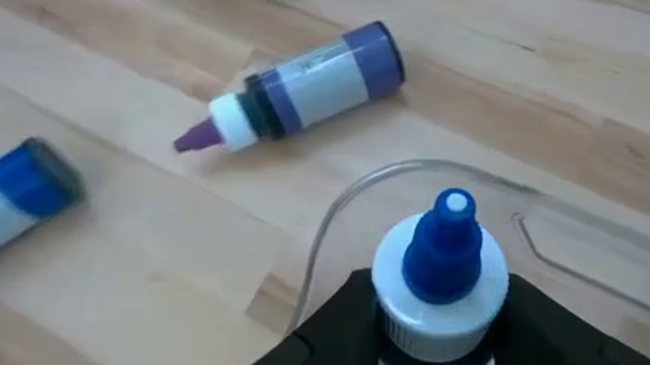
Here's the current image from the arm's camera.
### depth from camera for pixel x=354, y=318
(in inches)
3.1 in, roughly.

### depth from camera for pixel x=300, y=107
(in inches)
9.8 in, roughly.

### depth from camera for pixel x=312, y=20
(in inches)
12.0 in, roughly.

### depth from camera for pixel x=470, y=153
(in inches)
10.0 in, roughly.

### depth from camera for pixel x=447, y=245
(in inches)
3.2 in, roughly.

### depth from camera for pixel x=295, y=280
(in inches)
9.5 in, roughly.

